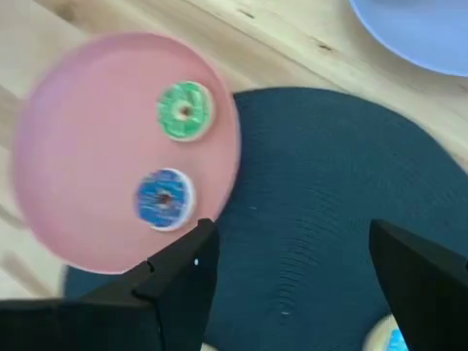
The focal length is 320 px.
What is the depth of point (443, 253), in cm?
7.8
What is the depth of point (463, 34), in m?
0.257
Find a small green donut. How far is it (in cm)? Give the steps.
Pixel: (184, 105)
Opposite edges: (184, 82), (184, 140)
Span in pixels = 140 - 82 = 58 px
True span ≈ 4.8 cm
Depth = focal length * true span / span in pixels = 320 * 4.8 / 58 = 26.5 cm
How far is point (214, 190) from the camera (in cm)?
24.8
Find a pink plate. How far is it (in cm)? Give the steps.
Pixel: (92, 142)
Opposite edges: (20, 207), (226, 87)
Span in pixels = sqrt((226 - 20)^2 + (207 - 87)^2) = 238 px
True span ≈ 19.6 cm
Depth = focal length * true span / span in pixels = 320 * 19.6 / 238 = 26.4 cm
